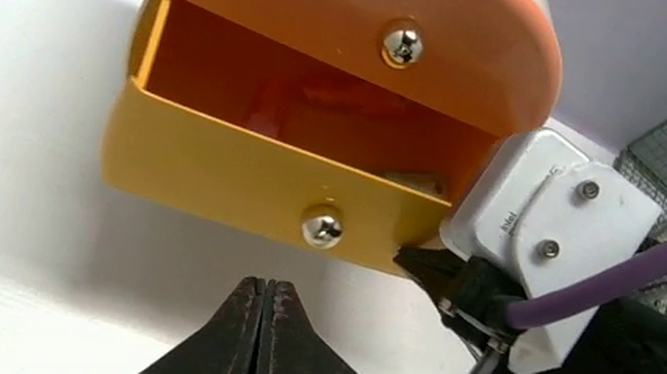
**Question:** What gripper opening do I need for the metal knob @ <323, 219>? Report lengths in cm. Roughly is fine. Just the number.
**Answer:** 2

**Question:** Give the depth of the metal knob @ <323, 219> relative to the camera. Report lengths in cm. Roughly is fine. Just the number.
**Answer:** 30

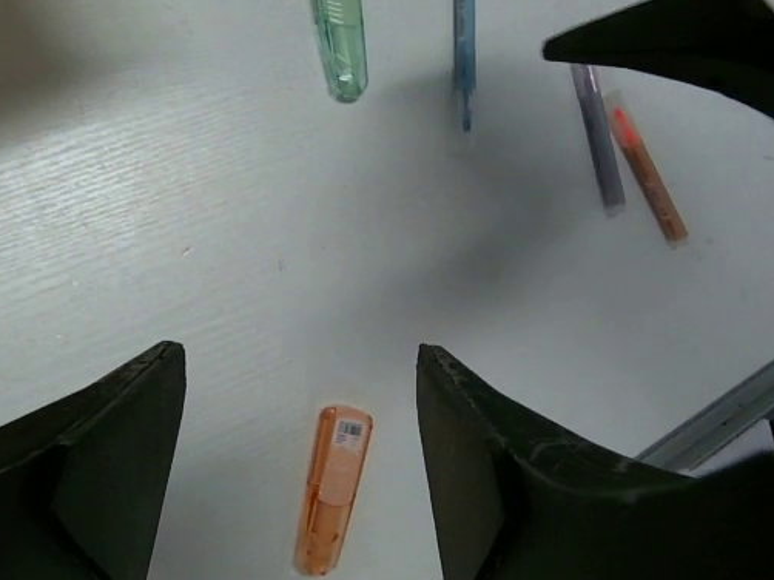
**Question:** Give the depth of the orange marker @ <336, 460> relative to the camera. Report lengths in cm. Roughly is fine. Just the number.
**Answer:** 31

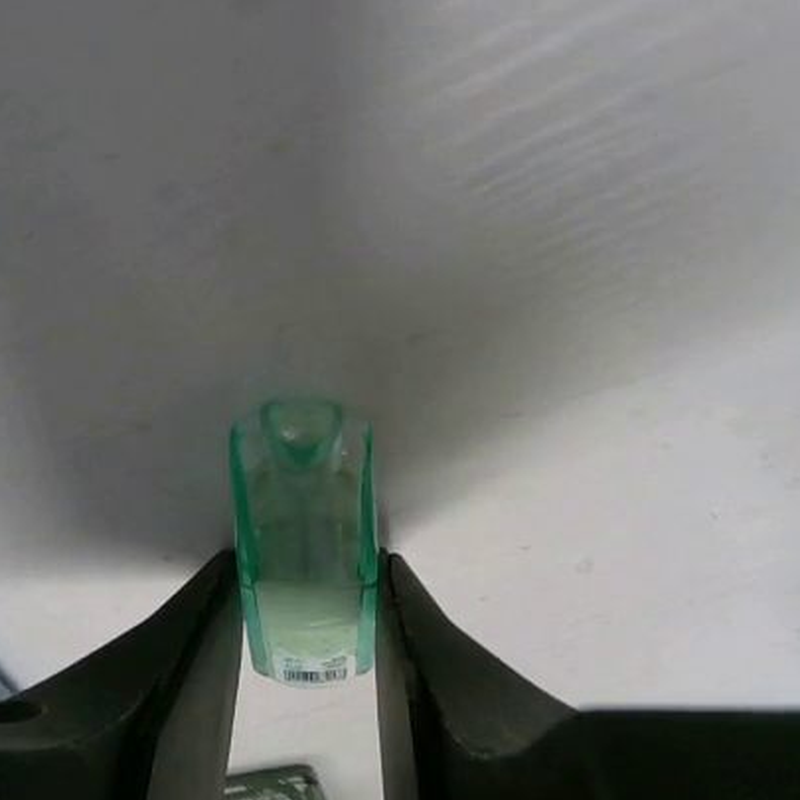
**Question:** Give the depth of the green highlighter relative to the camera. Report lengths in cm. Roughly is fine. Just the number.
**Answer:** 12

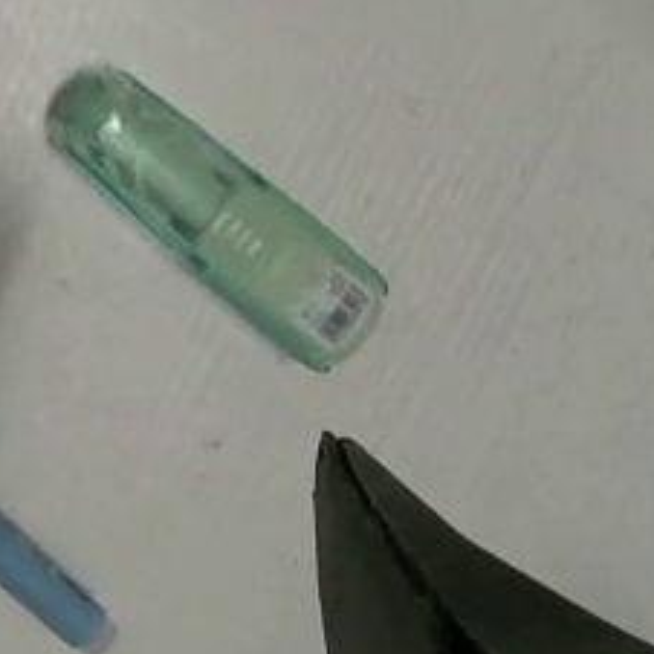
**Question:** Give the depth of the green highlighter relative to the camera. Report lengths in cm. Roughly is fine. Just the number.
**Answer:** 24

